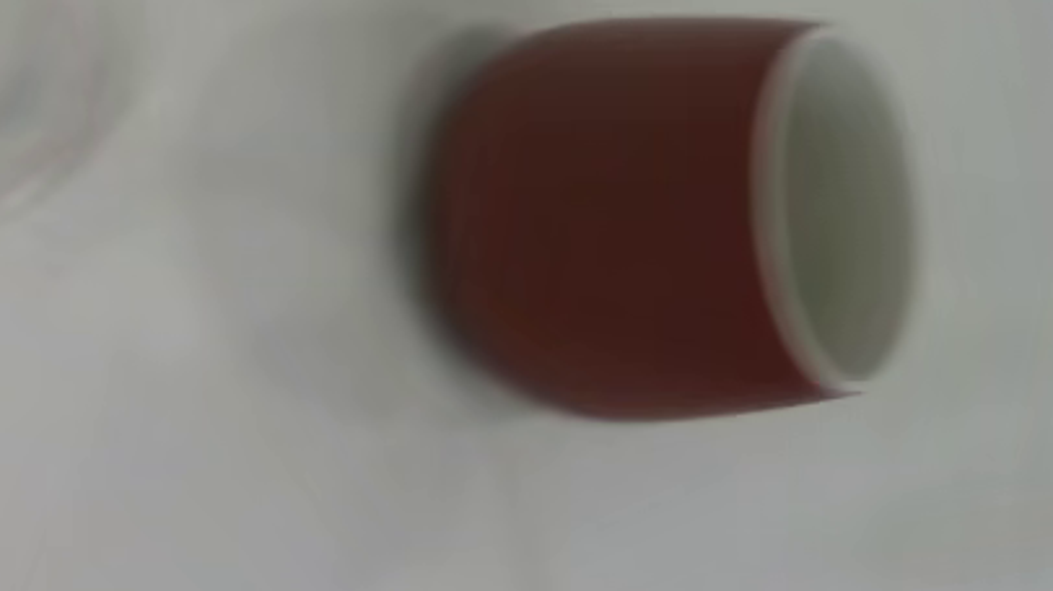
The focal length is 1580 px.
camera depth of the red cup: 312 millimeters
width of the red cup in scene: 109 millimeters
